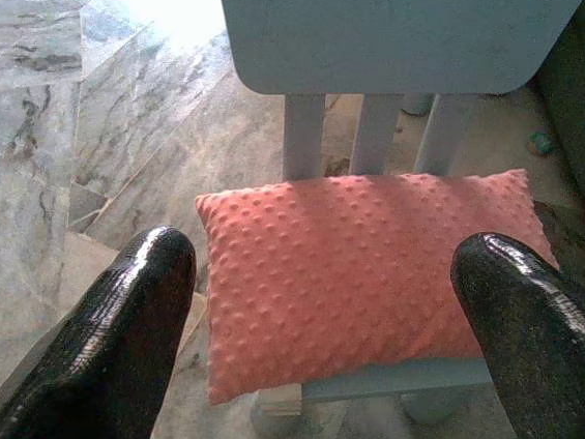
When you look at this photo, can you tell me which of the two, the pillow seen at (368, 272) or the spot at (80, 38), is positioned farther away from the camera that took it? The spot at (80, 38)
Say whether the spot at (288, 292) is located less than 0.6 m from the camera that shot this. Yes
Out of the spot at (565, 374) and the spot at (221, 117), which is closer in? The spot at (565, 374)
Depth reading at the spot at (575, 206) (metres)? Round it. 0.96 m
From where this photo was taken, how far away is the spot at (59, 169) (metres)? Round it. 0.94 m
